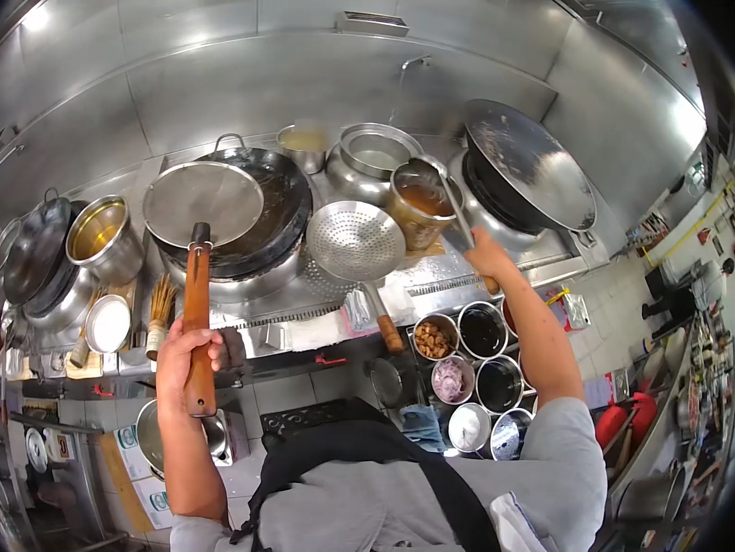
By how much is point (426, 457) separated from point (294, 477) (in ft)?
0.543

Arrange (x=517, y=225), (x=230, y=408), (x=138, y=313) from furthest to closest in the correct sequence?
(x=230, y=408) > (x=517, y=225) > (x=138, y=313)

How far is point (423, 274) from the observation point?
0.920 meters

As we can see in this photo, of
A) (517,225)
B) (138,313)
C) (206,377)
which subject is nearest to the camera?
(206,377)

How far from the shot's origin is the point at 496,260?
44.8 cm

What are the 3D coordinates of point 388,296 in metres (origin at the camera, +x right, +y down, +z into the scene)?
(0.053, 0.049, 0.701)

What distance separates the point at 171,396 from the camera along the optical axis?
278mm

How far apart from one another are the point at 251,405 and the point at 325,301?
0.867 m

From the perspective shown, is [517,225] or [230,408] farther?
[230,408]

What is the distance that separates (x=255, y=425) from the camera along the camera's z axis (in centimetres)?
118.7

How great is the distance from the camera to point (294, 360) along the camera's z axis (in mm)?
1181

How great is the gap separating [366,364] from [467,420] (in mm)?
876

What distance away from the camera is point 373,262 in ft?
2.704

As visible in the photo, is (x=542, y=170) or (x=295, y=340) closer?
(x=295, y=340)

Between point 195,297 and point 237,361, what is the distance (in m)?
0.242

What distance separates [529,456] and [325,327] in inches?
21.76

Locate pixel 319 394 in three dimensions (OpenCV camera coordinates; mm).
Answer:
(-245, 616, 1368)

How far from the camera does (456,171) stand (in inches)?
43.51

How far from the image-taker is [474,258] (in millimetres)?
493

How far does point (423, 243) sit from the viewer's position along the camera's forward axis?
2.888 feet

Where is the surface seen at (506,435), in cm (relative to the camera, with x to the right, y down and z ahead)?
(37.5, 41.1, 59.2)

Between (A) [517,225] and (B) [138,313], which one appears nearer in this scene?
(B) [138,313]

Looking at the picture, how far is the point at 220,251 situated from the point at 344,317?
14.14 inches
